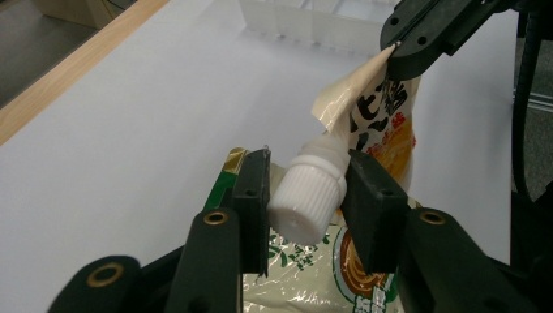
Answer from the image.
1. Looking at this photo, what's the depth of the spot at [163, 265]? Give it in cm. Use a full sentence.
From the viewpoint of this photo, the spot at [163, 265] is 6.5 centimetres away.
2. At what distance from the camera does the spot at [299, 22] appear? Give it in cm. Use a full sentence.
The spot at [299, 22] has a depth from the camera of 35.3 centimetres.
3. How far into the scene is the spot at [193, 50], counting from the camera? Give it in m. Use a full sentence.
Measured from the camera, the spot at [193, 50] is 0.383 metres away.
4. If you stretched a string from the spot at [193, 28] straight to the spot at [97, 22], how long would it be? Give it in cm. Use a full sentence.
Between the spot at [193, 28] and the spot at [97, 22], the distance is 143.3 centimetres.
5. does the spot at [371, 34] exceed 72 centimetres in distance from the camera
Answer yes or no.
No
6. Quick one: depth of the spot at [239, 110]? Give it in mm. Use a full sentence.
From the viewpoint of this photo, the spot at [239, 110] is 318 millimetres away.
